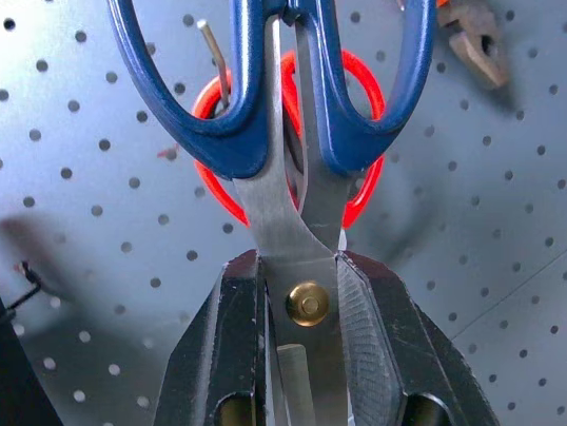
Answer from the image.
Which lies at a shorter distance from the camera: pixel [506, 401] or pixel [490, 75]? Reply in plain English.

Weighing pixel [506, 401] against pixel [490, 75] for camera distance, the nearer is pixel [490, 75].

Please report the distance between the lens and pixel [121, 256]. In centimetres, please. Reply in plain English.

From where the picture was taken, pixel [121, 256] is about 23.2 cm away.

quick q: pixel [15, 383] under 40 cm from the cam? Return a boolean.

true

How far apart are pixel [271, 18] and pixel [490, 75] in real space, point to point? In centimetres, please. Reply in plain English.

The direct distance between pixel [271, 18] and pixel [490, 75] works out to 17.6 cm.

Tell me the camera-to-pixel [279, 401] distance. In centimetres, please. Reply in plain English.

In camera coordinates, pixel [279, 401] has a depth of 9.9 cm.

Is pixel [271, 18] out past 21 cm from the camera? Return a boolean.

false

